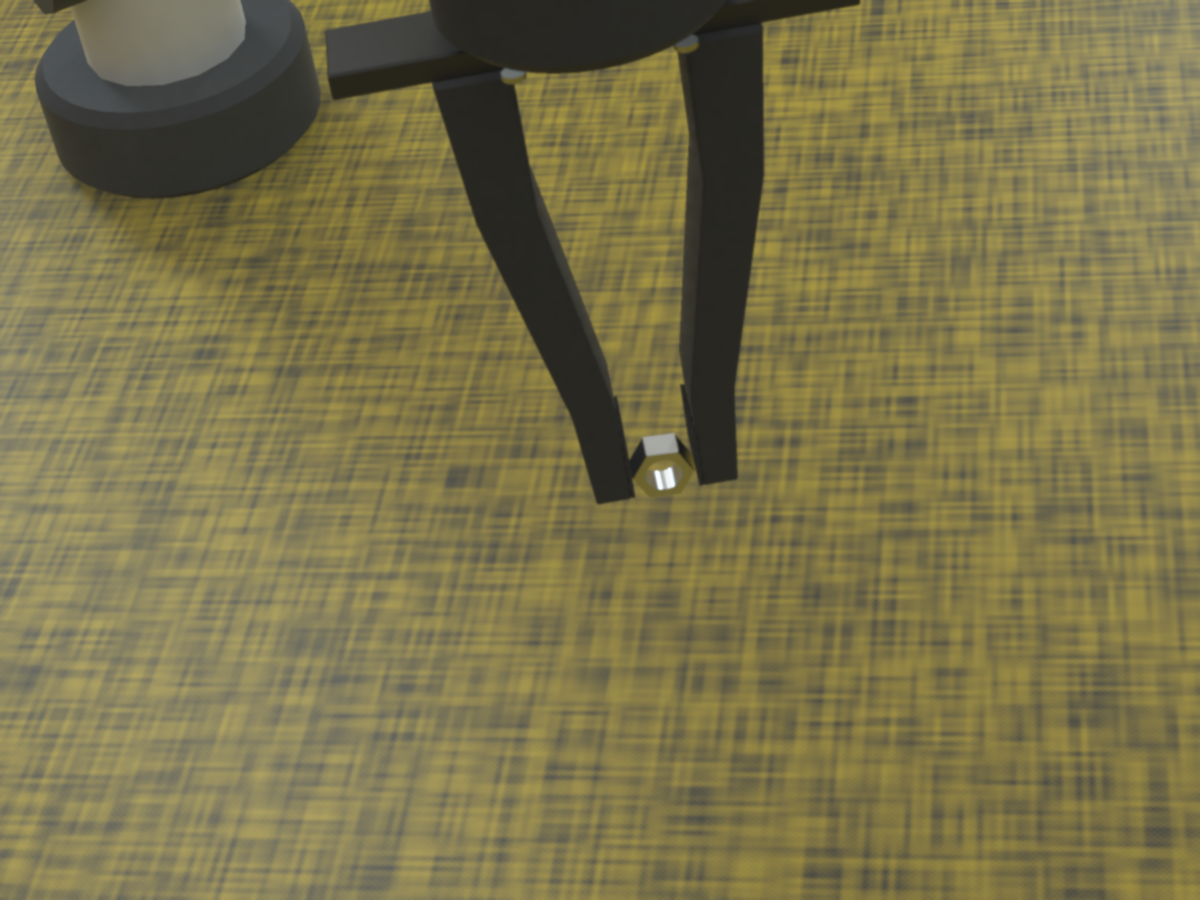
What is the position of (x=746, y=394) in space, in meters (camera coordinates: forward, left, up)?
(0.716, -0.043, 0.016)

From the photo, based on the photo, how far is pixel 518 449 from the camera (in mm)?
711

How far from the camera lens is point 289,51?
0.833 meters

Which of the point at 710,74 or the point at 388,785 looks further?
the point at 388,785

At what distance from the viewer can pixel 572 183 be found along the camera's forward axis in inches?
31.88

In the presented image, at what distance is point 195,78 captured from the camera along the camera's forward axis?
2.703 ft

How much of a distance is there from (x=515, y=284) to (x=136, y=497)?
0.771ft

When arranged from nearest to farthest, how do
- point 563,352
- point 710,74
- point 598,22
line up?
point 598,22
point 710,74
point 563,352

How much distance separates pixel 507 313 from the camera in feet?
2.496

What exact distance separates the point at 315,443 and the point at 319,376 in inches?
1.25

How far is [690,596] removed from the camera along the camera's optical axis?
25.82 inches

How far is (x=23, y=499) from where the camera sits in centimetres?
72.3

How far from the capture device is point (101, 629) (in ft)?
2.219

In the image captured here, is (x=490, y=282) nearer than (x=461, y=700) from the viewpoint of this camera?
No

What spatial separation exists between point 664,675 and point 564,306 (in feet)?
0.472

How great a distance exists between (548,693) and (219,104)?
27.6cm

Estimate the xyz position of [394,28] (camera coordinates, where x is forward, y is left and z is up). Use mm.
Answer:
(498, 42, 86)
